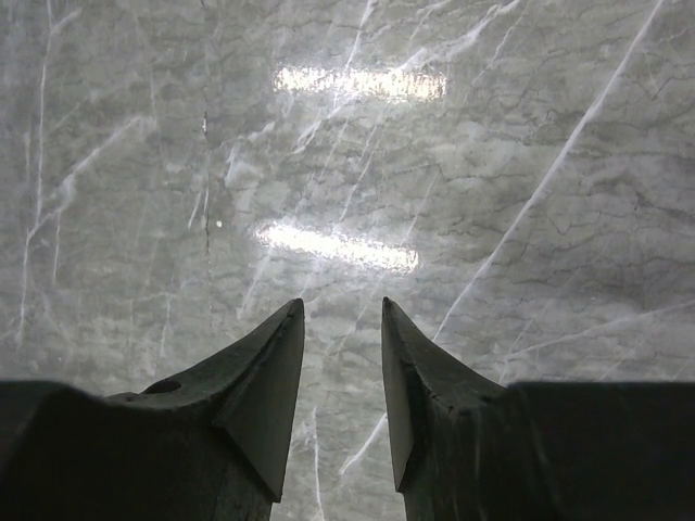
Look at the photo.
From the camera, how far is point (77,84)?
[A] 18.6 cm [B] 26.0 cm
B
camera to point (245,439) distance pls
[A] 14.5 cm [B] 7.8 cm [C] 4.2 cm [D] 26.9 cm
B
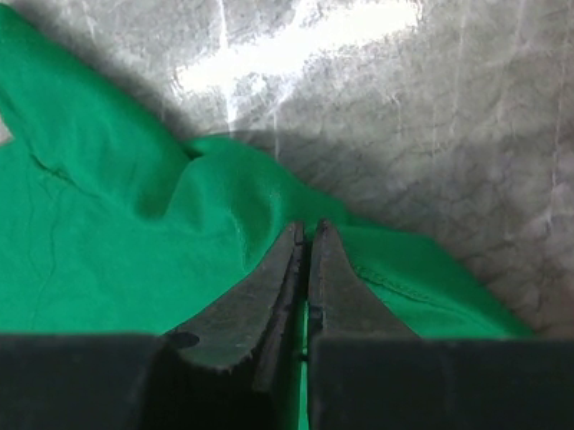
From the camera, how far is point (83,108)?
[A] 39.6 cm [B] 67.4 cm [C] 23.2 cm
C
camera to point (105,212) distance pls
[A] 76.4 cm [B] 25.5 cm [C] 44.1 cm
B
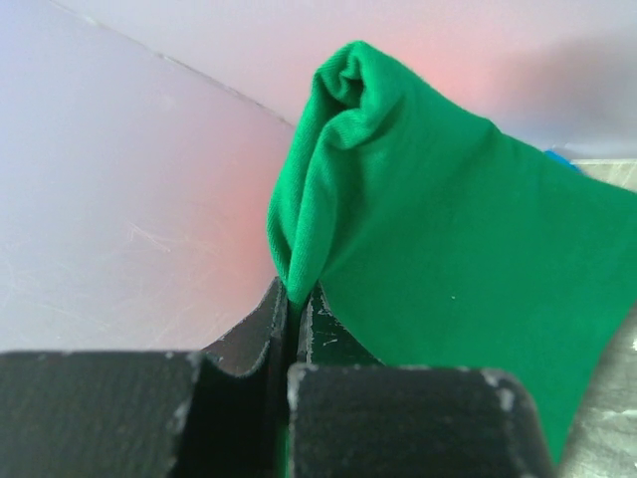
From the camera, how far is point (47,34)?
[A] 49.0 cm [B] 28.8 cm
B
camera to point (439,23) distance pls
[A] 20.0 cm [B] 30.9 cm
A
